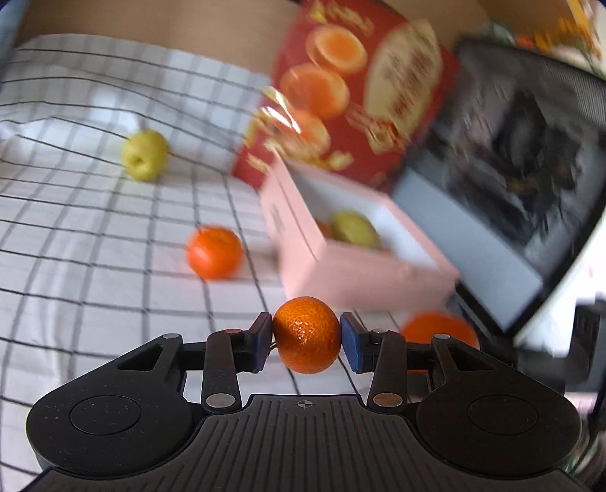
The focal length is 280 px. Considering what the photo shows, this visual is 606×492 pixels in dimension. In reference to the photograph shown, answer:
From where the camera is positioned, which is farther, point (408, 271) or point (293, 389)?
point (408, 271)

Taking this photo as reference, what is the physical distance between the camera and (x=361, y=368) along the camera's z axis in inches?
3.98

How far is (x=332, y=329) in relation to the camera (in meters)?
0.13

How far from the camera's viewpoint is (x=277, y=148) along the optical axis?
0.38 meters

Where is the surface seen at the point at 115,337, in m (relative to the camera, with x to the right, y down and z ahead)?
(-0.117, 0.055, 0.142)

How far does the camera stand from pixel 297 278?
0.23m

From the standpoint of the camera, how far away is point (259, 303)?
0.23 m

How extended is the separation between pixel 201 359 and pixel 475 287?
1.213 ft

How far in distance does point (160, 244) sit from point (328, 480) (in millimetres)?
236

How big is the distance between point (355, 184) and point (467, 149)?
0.23 m

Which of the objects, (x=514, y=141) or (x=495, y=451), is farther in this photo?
(x=514, y=141)

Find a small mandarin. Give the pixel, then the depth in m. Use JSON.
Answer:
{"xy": [307, 335], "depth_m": 0.122}

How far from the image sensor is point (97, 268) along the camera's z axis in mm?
174

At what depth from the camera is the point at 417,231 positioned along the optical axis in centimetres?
37.3

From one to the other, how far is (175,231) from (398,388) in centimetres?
24.5

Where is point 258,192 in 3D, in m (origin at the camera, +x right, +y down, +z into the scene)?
(-0.066, -0.084, 0.405)

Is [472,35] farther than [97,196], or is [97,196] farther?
[472,35]

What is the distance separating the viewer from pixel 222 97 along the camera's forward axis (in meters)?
0.38
